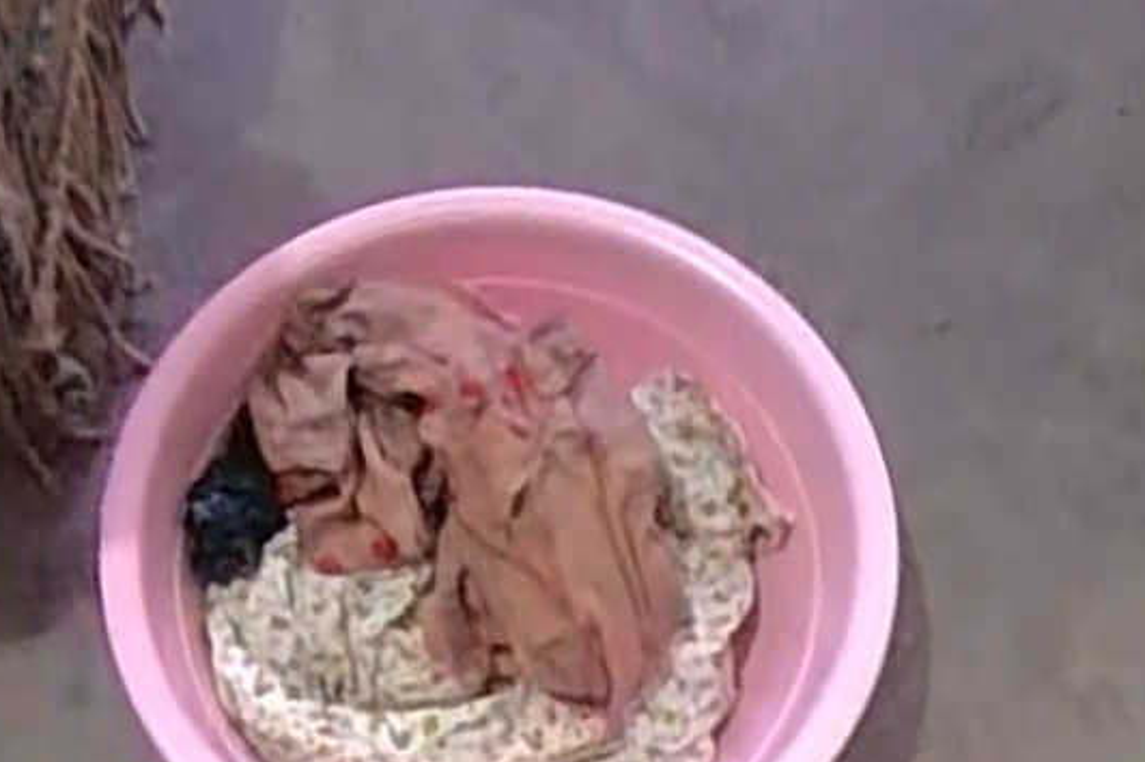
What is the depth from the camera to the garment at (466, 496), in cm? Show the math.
Edges: (286, 321), (674, 637)
True span across the line of sight: about 22.2 cm
Span in pixels = sqrt((674 - 286)^2 + (637 - 321)^2) = 500 px
Focal length: about 1680 px
Depth = focal length * true span / span in pixels = 1680 * 22.2 / 500 = 74.6 cm
